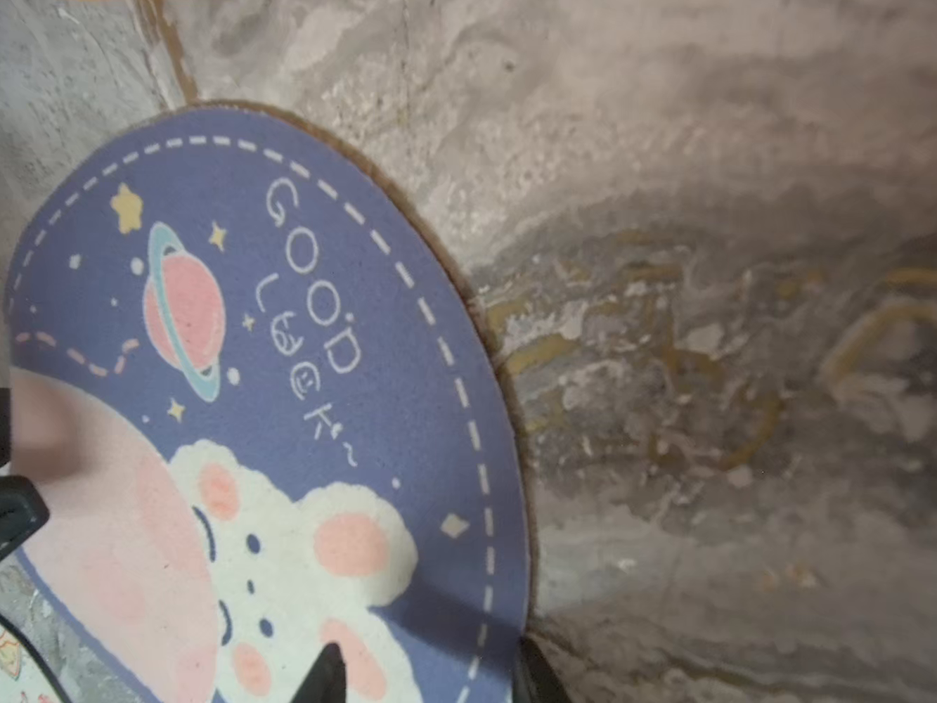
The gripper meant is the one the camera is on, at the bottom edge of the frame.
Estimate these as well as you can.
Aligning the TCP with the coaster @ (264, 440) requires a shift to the left.
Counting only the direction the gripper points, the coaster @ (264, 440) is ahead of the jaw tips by 40 mm.
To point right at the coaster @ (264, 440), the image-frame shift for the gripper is up.
